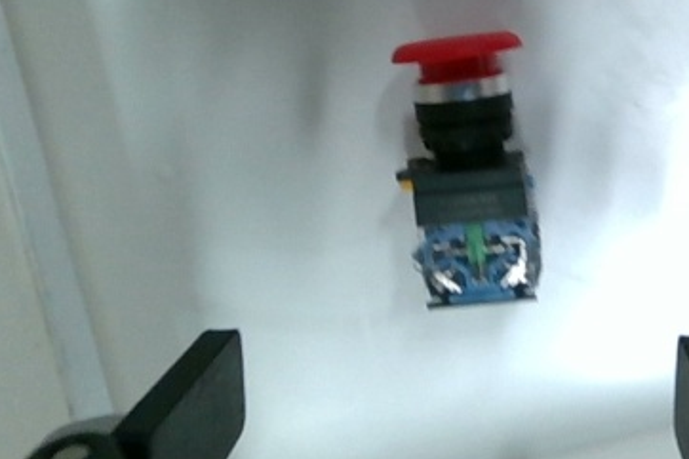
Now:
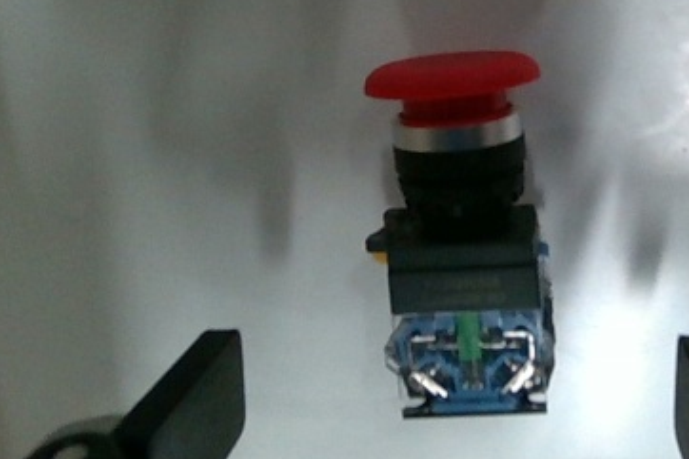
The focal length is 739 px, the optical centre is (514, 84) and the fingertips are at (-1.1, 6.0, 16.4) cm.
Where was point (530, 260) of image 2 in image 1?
[519, 181]
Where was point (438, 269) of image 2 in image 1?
[450, 191]
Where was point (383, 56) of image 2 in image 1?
[403, 40]
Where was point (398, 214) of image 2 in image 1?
[419, 161]
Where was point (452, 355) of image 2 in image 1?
[462, 258]
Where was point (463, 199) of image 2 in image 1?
[467, 136]
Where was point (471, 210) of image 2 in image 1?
[473, 145]
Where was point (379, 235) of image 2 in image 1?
[405, 171]
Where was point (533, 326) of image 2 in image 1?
[524, 232]
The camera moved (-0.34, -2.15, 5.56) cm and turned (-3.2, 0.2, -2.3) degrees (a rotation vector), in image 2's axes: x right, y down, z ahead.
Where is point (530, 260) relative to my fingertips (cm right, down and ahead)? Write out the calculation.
Match in image 1: (519, 181)
Lens distortion: small
Without the rotation = (519, 181) rotated by (3.2, -0.2, 2.3) degrees = (513, 139)
Parallax in y = 139 - 260 = -121 px
Pixels from centre = 139 - 84 = 55 px
Depth = (focal length * move down - pixels from centre * move ahead) / parallax = (739 * (-2.15) - 55 * 5.56) / (-121) = (-1588.85 - 305.8) / (-121) = -1894.65 / (-121) = 15.7 cm
Right of the camera = (x - centre x) * depth / focal length = (530 - 514) * 15.7 / 739 = 0.3 cm
Down from the camera = (y - centre y) * depth / focal length = (260 - 84) * 15.7 / 739 = 3.7 cm
Offset = (right, down, depth) - fingertips = (0.3, 3.7, 15.7) - (-1.1, 6.0, 16.4) = (1.4, -2.3, -0.7) cm
Between the fingers? no
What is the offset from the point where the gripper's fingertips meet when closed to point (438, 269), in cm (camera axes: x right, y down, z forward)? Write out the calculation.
Match in image 1: (450, 191)
Lens distortion: small
Without the rotation = (450, 191) rotated by (3.2, -0.2, 2.3) degrees = (444, 147)
Parallax in y = 147 - 269 = -122 px
Pixels from centre = 147 - 84 = 63 px
Depth = (focal length * move down - pixels from centre * move ahead) / parallax = (739 * (-2.15) - 63 * 5.56) / (-122) = (-1588.85 - 350.28) / (-122) = -1939.13 / (-122) = 15.9 cm
Right of the camera = (x - centre x) * depth / focal length = (438 - 514) * 15.9 / 739 = -1.6 cm
Down from the camera = (y - centre y) * depth / focal length = (269 - 84) * 15.9 / 739 = 4.0 cm
Offset = (right, down, depth) - fingertips = (-1.6, 4.0, 15.9) - (-1.1, 6.0, 16.4) = (-0.5, -2.0, -0.5) cm
Between the fingers? no
